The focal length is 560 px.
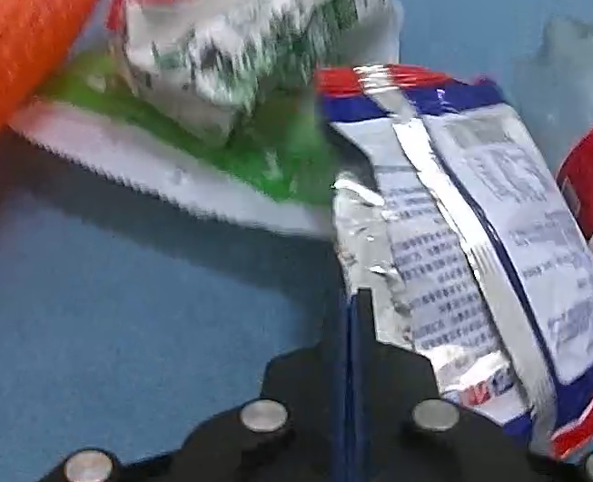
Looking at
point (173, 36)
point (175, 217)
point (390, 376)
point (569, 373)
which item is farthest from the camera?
point (175, 217)

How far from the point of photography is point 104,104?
0.564 feet

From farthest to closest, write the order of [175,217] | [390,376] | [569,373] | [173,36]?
[175,217] > [173,36] > [569,373] > [390,376]

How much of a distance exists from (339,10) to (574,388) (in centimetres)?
14.7

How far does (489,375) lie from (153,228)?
10.7 centimetres

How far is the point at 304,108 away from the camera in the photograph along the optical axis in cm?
18.8

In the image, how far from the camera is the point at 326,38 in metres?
0.187

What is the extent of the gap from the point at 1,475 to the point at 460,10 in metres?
0.293

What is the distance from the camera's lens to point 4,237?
0.159 meters

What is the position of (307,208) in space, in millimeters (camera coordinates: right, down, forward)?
(3, -10, 166)

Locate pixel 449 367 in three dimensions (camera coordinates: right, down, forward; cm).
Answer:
(3.6, 3.1, 12.7)

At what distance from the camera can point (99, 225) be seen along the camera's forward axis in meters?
0.168

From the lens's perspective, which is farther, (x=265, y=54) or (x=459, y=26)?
(x=459, y=26)

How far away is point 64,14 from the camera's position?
0.155 m

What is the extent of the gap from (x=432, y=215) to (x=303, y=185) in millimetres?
46

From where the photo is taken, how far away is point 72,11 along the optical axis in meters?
0.159

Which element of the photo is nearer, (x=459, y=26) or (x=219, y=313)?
(x=219, y=313)

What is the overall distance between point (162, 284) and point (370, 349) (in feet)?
0.262

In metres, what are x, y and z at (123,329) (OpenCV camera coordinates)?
(-0.048, 0.025, 0.150)

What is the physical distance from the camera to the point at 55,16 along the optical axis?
5.99 inches

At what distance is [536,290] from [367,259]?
0.046m

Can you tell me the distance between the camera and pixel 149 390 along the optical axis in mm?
140

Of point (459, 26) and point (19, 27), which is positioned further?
point (459, 26)
